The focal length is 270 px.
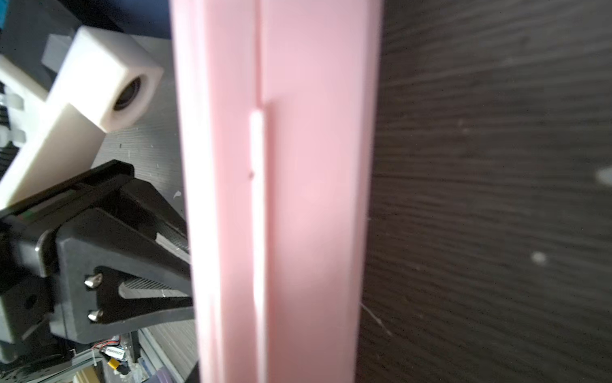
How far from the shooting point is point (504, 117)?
0.227ft

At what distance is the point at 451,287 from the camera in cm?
8.2

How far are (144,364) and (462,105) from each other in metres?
0.439

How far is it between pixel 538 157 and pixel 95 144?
16.4 cm

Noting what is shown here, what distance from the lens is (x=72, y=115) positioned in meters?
0.097

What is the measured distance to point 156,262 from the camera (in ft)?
0.391

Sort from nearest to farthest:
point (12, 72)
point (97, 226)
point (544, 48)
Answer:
point (544, 48)
point (12, 72)
point (97, 226)

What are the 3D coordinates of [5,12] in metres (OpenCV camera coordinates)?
(-0.113, -0.063, 0.092)

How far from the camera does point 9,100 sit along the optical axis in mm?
94

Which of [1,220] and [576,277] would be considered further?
[1,220]

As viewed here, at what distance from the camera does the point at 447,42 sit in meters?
0.075

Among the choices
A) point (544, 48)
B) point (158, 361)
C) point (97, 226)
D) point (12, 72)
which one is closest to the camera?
point (544, 48)

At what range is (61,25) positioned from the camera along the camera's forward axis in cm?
8.5

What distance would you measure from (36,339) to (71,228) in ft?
0.187

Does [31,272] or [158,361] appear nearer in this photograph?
[31,272]

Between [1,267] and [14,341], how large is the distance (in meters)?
0.031

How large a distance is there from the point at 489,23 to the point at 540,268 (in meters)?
0.053

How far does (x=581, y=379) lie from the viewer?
67 mm

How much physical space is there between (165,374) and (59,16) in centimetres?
31.4

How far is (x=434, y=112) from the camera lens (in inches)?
3.11

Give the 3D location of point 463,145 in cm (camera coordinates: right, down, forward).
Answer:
(3.9, -1.1, 7.6)

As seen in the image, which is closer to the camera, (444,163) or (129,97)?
(444,163)

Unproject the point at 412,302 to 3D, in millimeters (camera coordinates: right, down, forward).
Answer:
(33, 33, 90)
